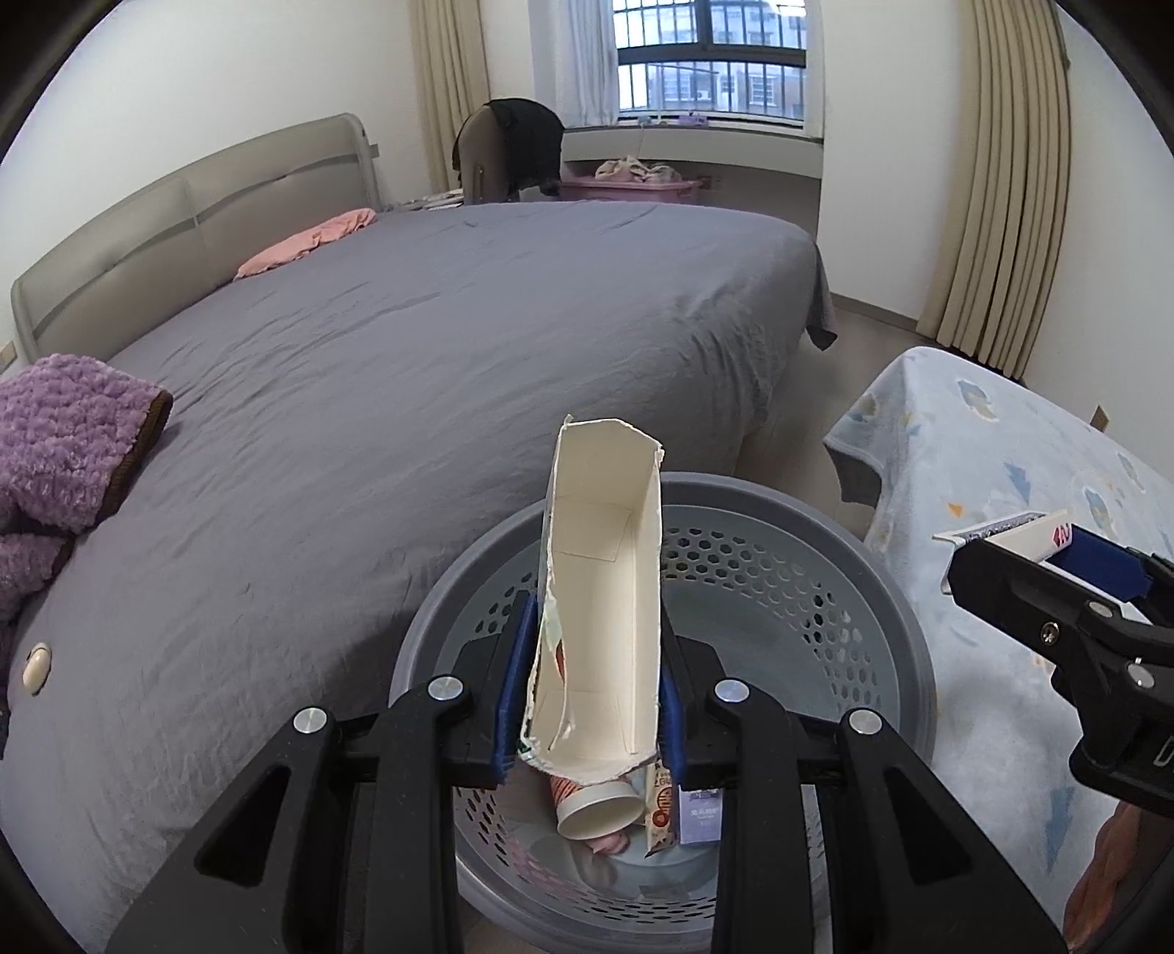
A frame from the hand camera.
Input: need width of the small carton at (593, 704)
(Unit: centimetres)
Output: About 2.5cm.
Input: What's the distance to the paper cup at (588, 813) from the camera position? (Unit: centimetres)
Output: About 27.7cm.
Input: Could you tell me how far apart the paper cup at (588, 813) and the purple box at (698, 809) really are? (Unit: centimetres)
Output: About 10.1cm.
